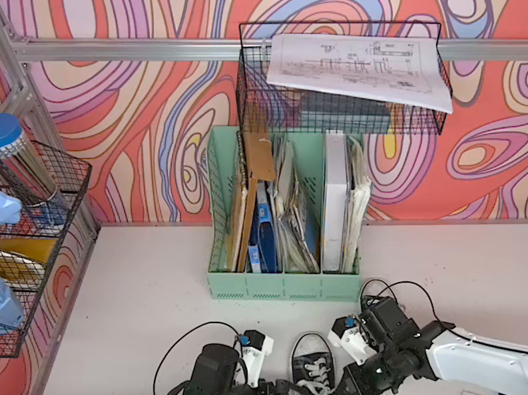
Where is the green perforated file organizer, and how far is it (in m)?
(222, 284), 1.040 m
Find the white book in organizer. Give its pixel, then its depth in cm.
(331, 262), 110.0 cm
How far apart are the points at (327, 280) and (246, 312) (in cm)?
19.4
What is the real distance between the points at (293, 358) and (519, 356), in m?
0.488
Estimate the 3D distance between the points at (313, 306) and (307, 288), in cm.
4.7
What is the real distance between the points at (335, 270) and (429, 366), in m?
0.472
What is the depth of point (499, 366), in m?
0.567
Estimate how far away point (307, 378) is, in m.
0.933
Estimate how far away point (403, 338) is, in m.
0.750
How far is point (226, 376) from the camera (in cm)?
71.4
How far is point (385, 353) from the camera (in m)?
0.791
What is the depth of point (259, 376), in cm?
79.2
